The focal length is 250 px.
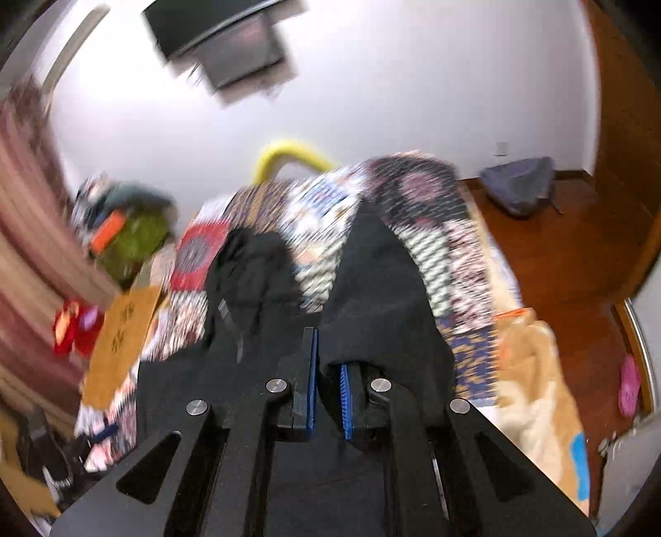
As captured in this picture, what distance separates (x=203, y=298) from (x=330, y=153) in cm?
102.2

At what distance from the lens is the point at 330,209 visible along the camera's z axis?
0.53 metres

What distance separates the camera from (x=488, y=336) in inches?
10.75

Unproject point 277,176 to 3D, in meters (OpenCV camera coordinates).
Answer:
(-0.249, -0.541, 1.326)

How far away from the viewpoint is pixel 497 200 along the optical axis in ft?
3.28

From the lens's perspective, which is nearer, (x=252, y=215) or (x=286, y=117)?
(x=252, y=215)

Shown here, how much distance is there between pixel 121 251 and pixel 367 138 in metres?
1.53

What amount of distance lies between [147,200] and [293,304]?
1460mm

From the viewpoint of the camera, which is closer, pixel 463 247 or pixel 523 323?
pixel 523 323

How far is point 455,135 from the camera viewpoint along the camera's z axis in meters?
1.05

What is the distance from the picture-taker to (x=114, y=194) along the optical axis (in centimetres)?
108.5

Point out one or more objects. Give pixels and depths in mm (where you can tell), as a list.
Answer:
- grey bag (521,186): 878 mm
- pink slipper (630,384)

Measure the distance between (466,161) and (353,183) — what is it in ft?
3.38

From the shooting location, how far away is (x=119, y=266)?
1.26 m

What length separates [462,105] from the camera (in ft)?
3.01

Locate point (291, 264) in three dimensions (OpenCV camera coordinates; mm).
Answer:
(-54, -15, 443)

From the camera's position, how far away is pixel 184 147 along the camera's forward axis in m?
1.17
